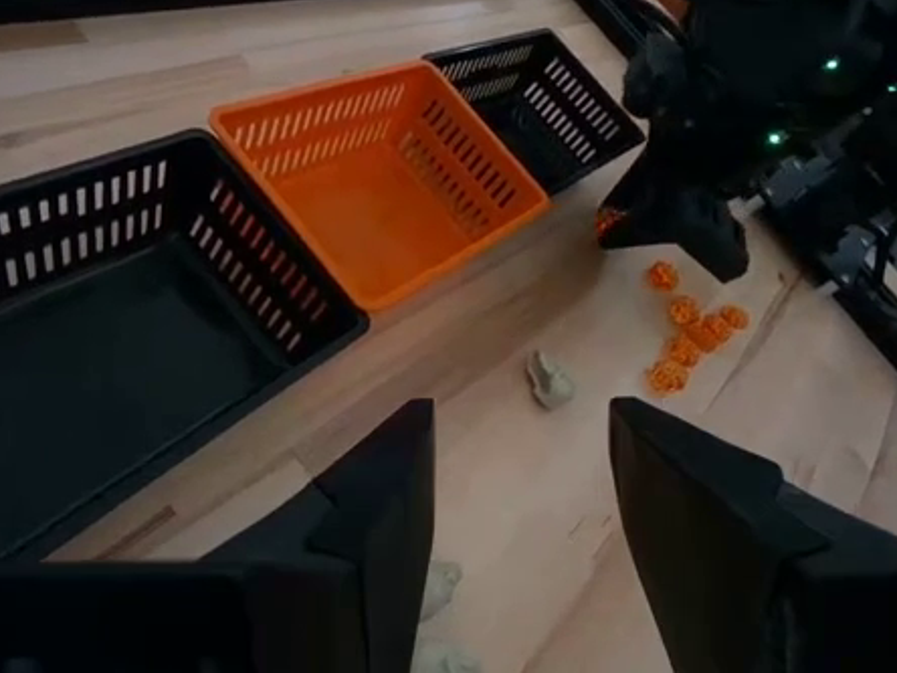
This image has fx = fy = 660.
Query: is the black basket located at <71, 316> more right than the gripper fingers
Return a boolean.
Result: False
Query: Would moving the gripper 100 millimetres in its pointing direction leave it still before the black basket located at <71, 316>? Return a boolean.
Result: True
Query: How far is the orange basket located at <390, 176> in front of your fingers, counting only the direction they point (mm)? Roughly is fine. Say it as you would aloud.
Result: Three hundred five millimetres
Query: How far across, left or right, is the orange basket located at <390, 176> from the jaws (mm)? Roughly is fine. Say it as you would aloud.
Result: Sixty-two millimetres left
